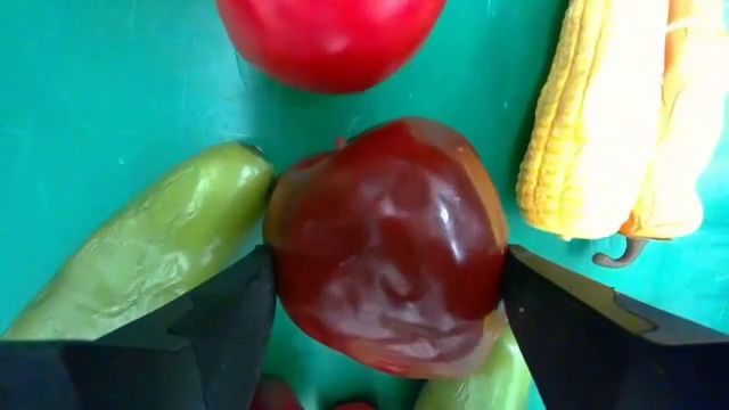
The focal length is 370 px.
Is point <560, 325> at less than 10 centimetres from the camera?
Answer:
yes
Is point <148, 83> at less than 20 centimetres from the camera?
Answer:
yes
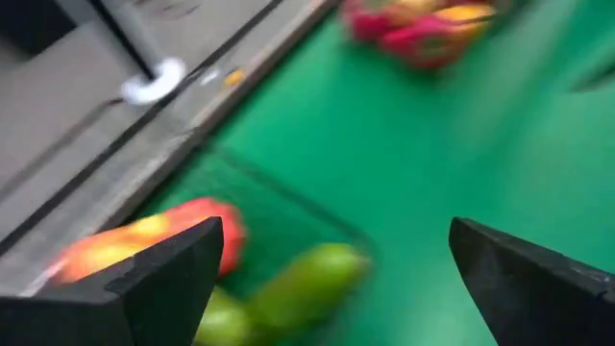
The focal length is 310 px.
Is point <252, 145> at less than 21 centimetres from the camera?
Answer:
no
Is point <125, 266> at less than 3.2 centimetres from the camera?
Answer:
no
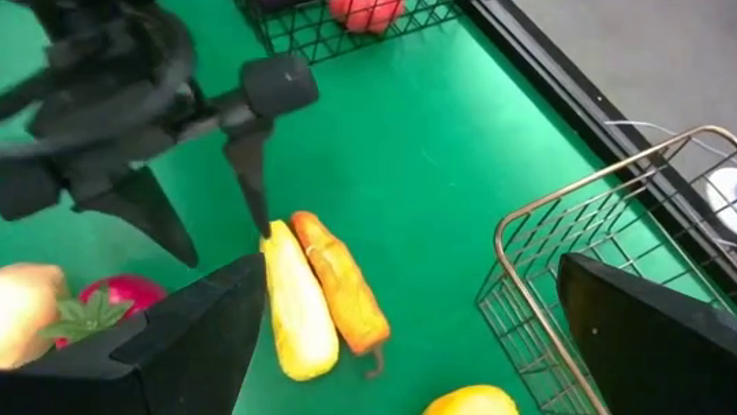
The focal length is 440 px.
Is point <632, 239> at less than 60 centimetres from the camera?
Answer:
yes
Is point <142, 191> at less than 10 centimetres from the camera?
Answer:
no
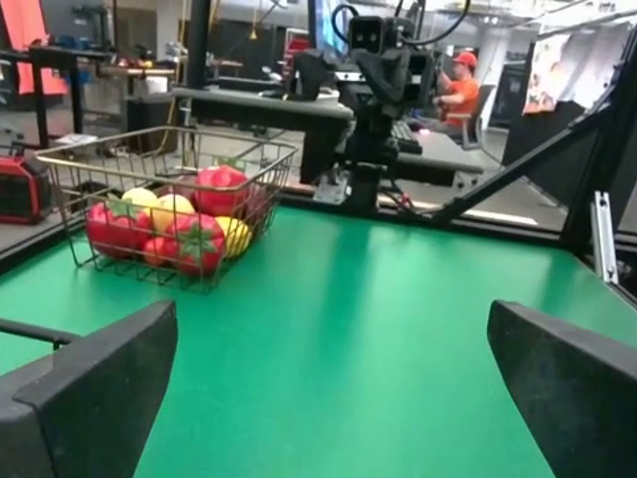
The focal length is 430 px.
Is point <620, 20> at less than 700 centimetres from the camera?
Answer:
yes
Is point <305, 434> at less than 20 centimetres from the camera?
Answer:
no
